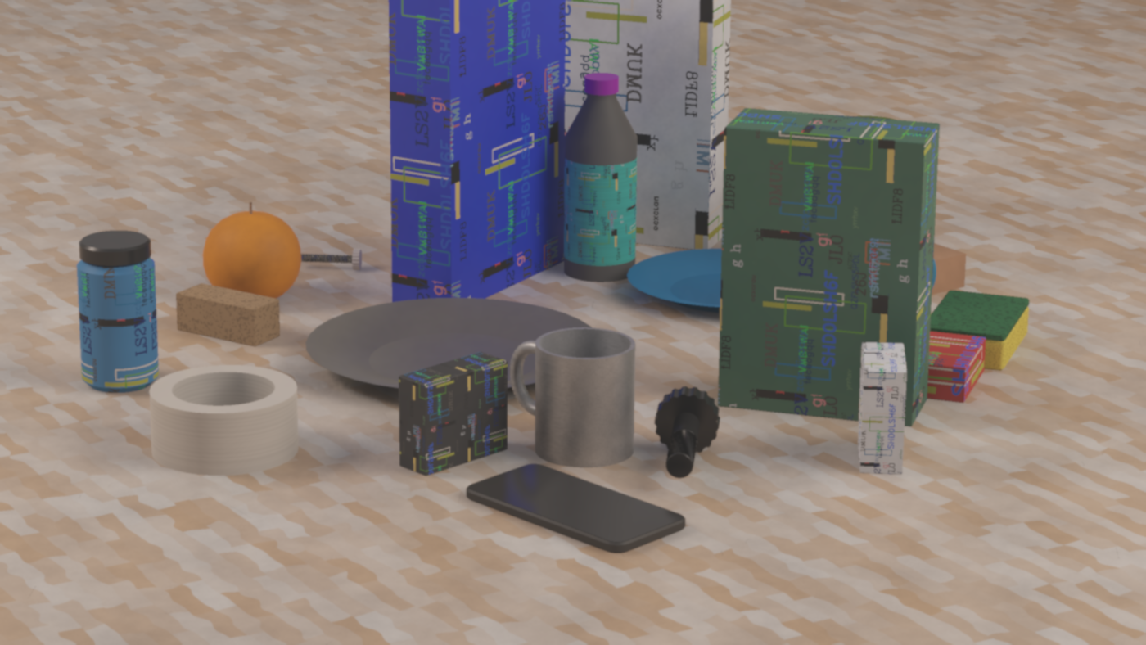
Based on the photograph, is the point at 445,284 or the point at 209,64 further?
the point at 209,64

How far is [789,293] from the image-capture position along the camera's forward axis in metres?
2.286

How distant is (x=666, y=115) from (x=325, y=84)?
72.8 centimetres

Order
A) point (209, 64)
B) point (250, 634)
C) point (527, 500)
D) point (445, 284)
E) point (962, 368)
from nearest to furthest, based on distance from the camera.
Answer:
point (250, 634) → point (527, 500) → point (962, 368) → point (445, 284) → point (209, 64)

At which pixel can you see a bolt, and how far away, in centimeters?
(336,259), 266.4 centimeters

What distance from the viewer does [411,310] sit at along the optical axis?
2.508 meters

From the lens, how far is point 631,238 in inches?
104.04

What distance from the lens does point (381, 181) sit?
295.1cm

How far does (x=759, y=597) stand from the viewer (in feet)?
6.480

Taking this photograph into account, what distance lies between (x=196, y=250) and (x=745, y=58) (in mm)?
956

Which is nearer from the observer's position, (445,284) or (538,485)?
(538,485)

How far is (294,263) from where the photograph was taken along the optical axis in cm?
255.1

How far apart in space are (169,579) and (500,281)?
0.676 m

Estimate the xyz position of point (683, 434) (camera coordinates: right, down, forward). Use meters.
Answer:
(0.080, 0.081, 2.176)

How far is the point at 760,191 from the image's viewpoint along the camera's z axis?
2269 mm

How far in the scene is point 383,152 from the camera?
3.055 metres

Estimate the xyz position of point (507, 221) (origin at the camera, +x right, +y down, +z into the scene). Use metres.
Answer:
(-0.056, -0.087, 2.600)

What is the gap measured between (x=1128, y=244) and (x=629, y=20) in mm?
506
